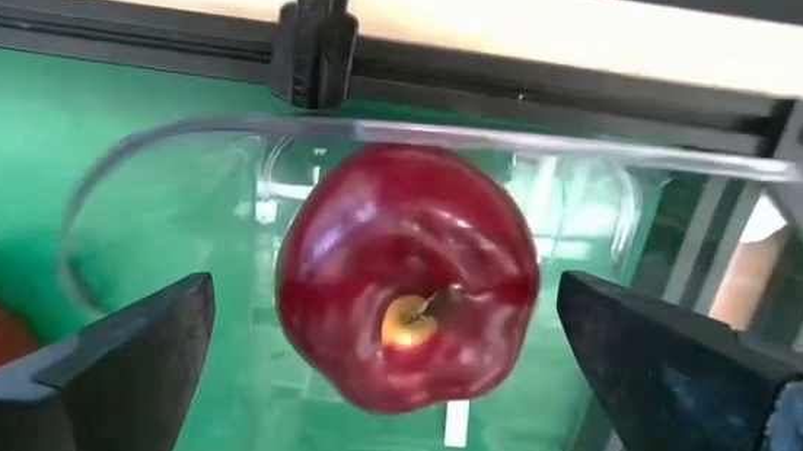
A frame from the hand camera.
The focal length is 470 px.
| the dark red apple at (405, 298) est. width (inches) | 2.6 |
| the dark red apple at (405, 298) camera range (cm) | 11.3 |
